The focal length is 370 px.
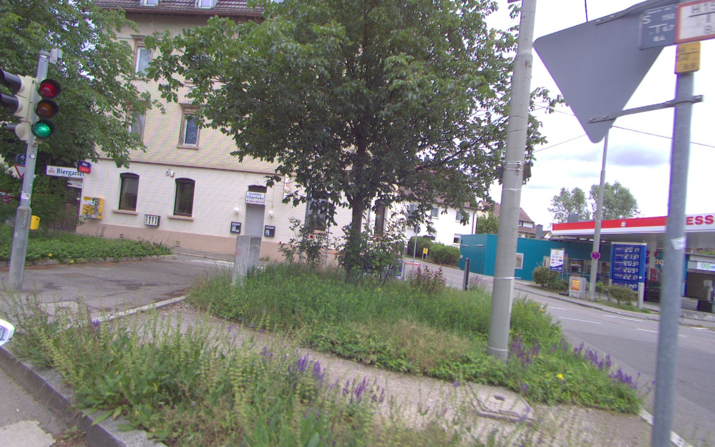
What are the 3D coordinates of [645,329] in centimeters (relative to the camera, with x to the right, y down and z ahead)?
(917, 295, 1176)

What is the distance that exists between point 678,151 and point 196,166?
777 inches

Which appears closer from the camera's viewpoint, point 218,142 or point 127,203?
point 218,142

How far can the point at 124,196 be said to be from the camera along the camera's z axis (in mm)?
19648

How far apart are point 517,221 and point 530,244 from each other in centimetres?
3191

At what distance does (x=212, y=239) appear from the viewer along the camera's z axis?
18599 mm

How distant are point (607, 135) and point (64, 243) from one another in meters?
11.0

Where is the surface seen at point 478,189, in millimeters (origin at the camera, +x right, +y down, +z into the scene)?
(2741, -970, 8427)

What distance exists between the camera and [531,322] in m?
5.56

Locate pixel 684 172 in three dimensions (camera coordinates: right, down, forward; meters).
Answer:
(1.59, -0.29, 1.80)

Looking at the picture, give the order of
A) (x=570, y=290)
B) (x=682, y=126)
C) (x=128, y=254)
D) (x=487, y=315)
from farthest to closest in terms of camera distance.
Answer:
(x=570, y=290)
(x=128, y=254)
(x=487, y=315)
(x=682, y=126)

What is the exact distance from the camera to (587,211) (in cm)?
4377

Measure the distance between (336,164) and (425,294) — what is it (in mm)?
2862

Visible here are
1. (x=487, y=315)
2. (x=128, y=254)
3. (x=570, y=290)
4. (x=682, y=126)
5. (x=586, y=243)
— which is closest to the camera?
(x=682, y=126)

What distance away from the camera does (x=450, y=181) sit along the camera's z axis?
756cm

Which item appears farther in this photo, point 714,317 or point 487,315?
point 714,317

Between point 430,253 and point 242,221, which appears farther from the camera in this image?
point 430,253

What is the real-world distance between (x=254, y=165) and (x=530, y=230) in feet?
224

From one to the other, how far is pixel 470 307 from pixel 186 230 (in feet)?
53.8

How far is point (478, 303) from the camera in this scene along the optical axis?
22.3 feet

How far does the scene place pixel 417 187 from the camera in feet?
31.4

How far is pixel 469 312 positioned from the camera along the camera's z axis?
6.42m

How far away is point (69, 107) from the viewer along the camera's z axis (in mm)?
9385
